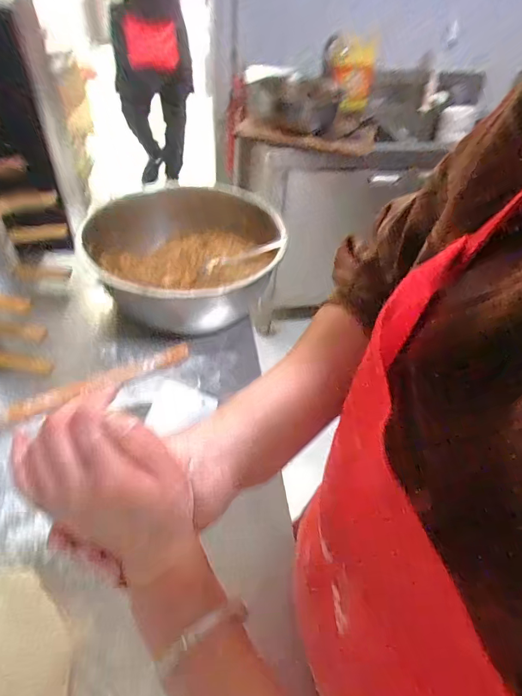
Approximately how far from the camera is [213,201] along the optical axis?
33.29 inches

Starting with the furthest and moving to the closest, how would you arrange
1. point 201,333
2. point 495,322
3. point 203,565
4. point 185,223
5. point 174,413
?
point 185,223 > point 201,333 > point 174,413 > point 203,565 > point 495,322

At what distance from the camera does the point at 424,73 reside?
1694 mm

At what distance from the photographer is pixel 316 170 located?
4.463 feet

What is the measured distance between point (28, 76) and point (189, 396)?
111.8cm

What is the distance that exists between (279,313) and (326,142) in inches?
27.35

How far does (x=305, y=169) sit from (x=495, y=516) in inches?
53.05

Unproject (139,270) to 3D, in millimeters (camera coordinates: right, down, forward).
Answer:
(-211, -134, 742)

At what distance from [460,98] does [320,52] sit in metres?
0.625

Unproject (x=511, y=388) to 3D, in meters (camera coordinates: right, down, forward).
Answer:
(0.095, 0.015, 0.163)

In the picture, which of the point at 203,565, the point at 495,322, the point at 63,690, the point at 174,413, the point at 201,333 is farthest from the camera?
the point at 201,333

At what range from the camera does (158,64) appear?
1.854 metres

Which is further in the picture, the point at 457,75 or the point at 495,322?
the point at 457,75

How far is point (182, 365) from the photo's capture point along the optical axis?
2.312ft

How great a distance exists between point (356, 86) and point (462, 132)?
1.738ft

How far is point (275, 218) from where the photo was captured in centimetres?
89.8

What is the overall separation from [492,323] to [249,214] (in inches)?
30.34

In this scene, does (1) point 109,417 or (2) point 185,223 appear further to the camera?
(2) point 185,223

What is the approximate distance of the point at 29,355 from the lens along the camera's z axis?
2.134ft

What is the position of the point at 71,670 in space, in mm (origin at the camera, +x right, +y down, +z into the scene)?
(-182, 311, 413)

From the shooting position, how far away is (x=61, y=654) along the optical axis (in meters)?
0.415

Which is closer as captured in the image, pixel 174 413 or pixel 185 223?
pixel 174 413

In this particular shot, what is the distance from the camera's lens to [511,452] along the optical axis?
0.514 ft
